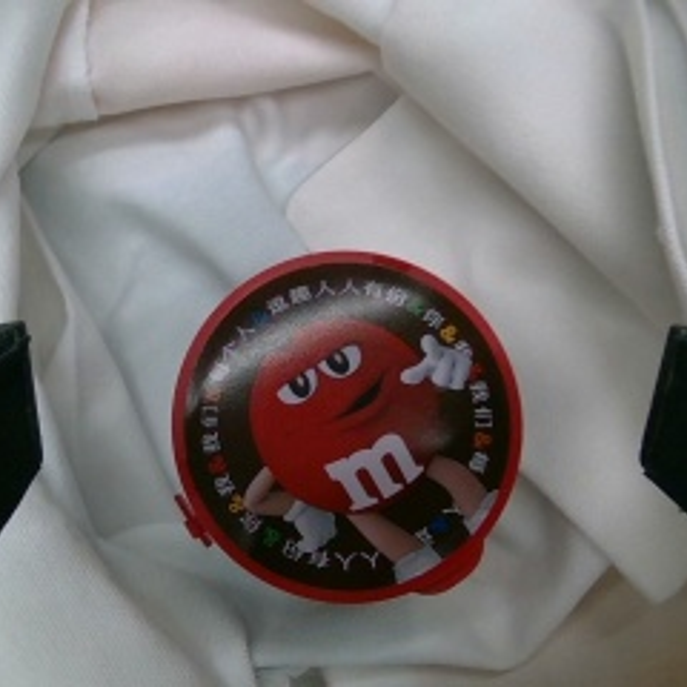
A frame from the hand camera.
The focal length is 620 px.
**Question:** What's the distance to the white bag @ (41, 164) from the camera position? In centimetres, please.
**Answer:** 20.5

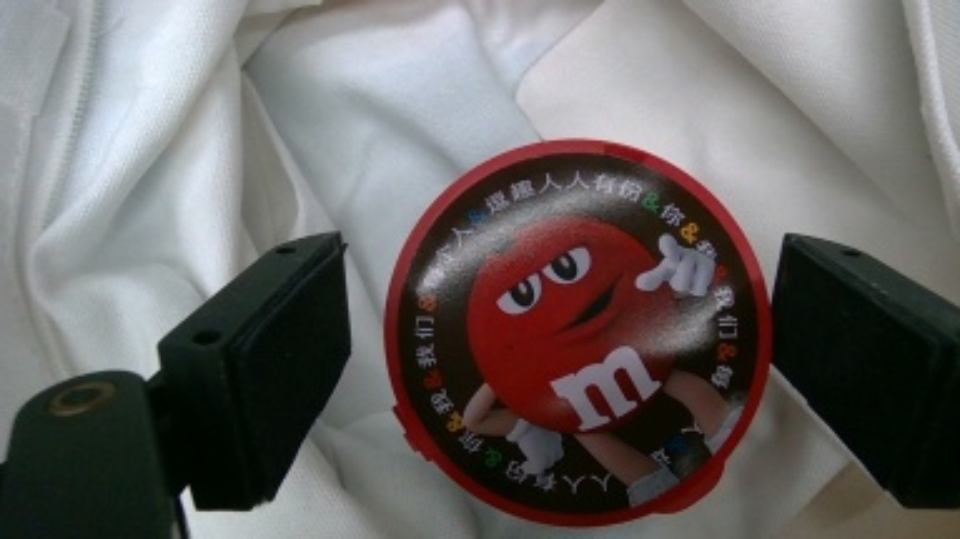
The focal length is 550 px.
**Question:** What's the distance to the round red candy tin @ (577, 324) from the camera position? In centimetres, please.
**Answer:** 8.7

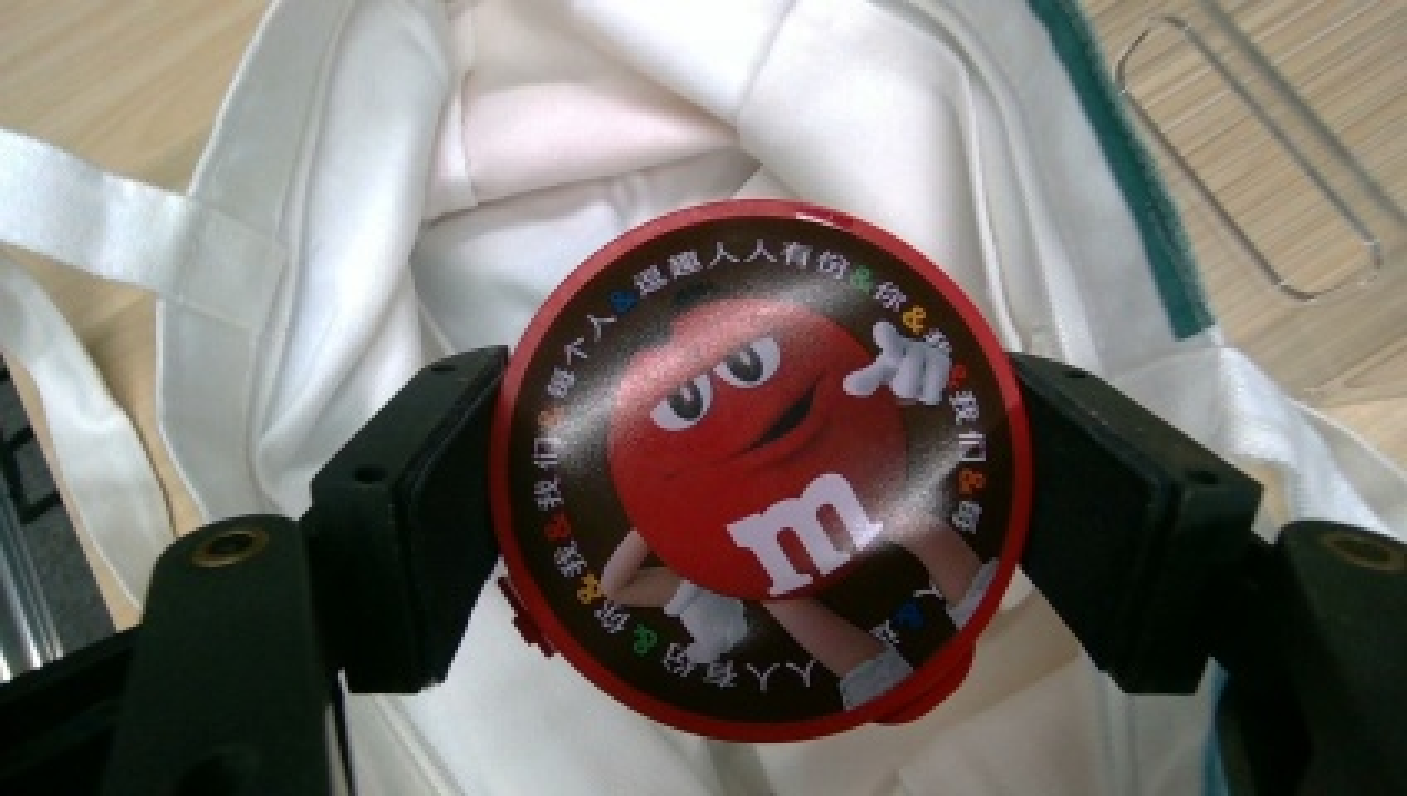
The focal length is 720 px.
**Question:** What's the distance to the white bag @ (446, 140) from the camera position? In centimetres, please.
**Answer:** 22.5

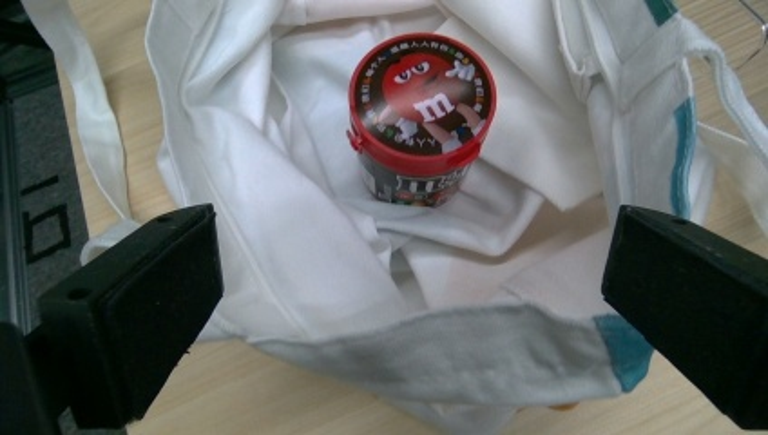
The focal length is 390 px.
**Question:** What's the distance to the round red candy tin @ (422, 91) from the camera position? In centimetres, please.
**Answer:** 16.7

